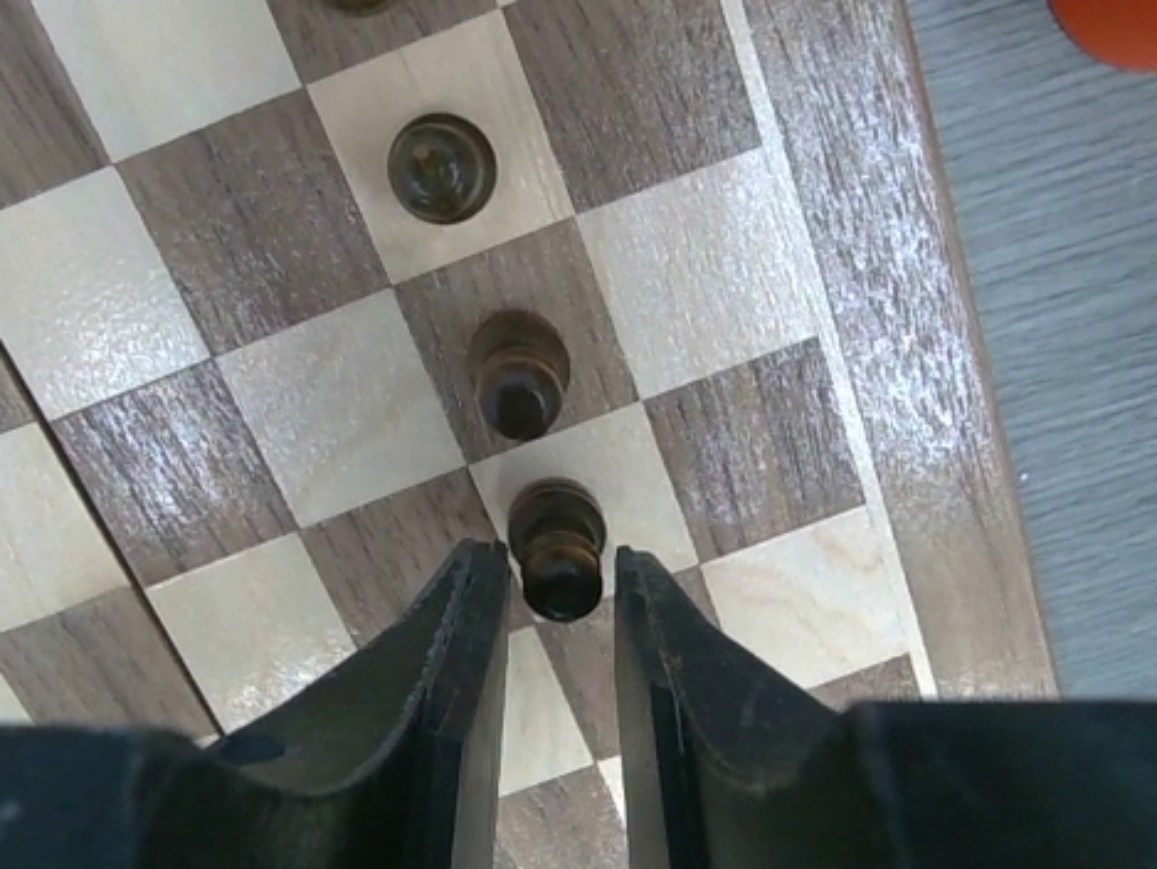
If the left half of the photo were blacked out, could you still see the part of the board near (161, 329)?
no
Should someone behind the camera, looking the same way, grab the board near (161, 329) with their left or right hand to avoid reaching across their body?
left
